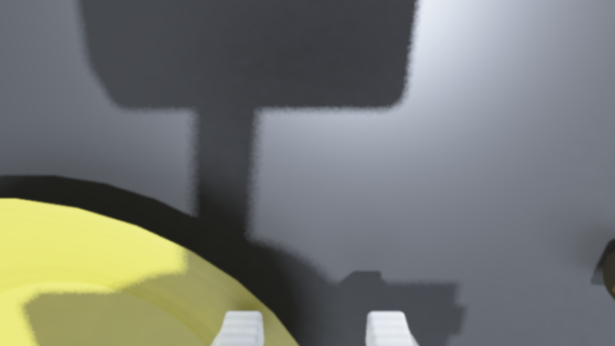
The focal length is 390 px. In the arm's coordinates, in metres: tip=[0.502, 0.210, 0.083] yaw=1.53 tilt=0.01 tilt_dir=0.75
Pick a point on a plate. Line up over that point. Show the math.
Plate: pixel (113, 328)
Spot straight below the gripper: (314, 279)
Offset right in the picture ≈ -0.058 m
Offset up in the picture ≈ -0.013 m
Picture right, in the arm's axes = (cos(yaw), sin(yaw)) = (cos(1.53), sin(1.53)) = (0.041, 0.999)
Picture up, in the arm's axes = (-sin(yaw), cos(yaw)) = (-0.999, 0.041)
Move = offset right · picture right + offset up · picture up = -0.058 · (0.041, 0.999) + (-0.013) · (-0.999, 0.041) = (0.011, -0.058) m
New position = tip + move = (0.502, 0.210) + (0.011, -0.058) = (0.513, 0.152) m
Length of the move = √(0.011² + (-0.058)²) = 0.059 m
Lined up already (within 0.02 m)? 0.059 ≥ 0.02, so no
